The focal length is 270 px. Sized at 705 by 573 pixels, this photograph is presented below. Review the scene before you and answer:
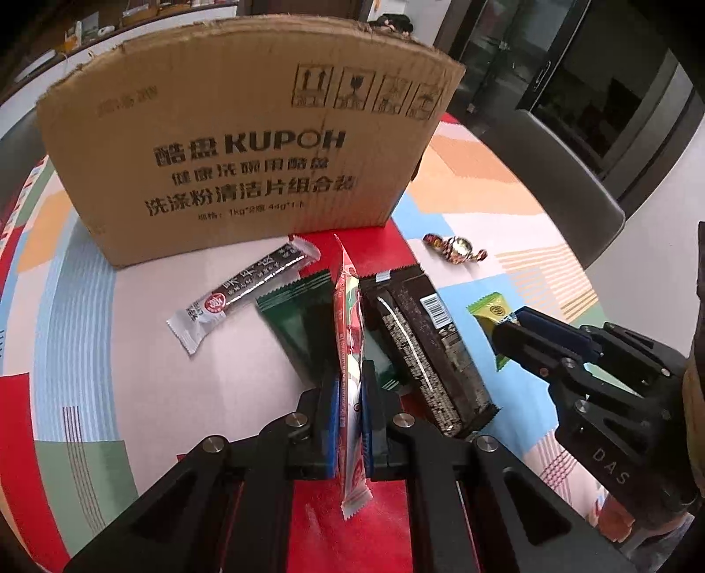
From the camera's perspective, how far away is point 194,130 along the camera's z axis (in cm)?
9.3

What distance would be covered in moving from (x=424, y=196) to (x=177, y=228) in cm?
23.1

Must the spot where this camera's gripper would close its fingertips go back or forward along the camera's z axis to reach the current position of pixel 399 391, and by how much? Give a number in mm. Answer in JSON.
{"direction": "forward", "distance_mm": 23}

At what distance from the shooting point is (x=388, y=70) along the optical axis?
3.70 inches

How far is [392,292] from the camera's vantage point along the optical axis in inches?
6.76

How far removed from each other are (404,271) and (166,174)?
0.163 meters

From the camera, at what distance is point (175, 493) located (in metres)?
0.047

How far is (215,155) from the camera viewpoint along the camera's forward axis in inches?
4.38

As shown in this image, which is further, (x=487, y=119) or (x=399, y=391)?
(x=487, y=119)

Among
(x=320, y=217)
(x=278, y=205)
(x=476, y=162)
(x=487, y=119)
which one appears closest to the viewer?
(x=278, y=205)

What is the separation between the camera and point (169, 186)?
4.51 inches

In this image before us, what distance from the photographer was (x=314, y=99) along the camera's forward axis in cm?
10.2

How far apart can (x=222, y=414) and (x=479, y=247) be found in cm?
25.8

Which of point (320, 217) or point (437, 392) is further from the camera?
point (320, 217)

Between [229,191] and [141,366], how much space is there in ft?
0.394

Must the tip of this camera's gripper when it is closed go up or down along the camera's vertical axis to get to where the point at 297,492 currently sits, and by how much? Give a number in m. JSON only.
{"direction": "down", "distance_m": 0.070}

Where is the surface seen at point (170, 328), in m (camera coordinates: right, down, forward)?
(-0.113, 0.018, 0.144)

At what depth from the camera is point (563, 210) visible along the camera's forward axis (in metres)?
0.387

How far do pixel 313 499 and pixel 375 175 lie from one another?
198 mm

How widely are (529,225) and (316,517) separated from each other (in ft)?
1.291

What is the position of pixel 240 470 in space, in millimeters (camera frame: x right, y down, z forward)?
(-32, 49, 63)

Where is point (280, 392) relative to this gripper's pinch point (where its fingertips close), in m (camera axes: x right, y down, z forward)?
(-0.039, 0.018, 0.013)

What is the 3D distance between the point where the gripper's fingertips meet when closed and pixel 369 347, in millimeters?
35

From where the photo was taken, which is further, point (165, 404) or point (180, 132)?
point (165, 404)

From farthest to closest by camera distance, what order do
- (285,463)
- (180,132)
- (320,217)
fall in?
(320,217) → (180,132) → (285,463)

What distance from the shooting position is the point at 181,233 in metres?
0.150

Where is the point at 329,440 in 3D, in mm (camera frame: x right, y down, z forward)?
(-6, 43, 76)
